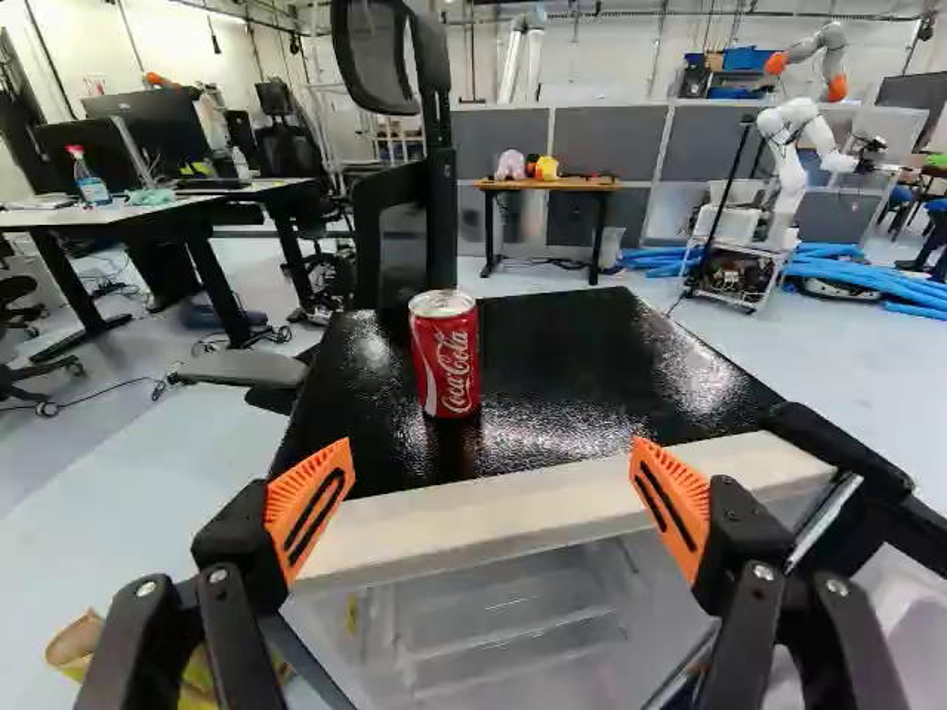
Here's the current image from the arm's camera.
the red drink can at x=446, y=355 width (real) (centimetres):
5.5
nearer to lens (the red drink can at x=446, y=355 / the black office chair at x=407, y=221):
red drink can
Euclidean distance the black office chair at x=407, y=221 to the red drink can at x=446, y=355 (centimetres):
48.6
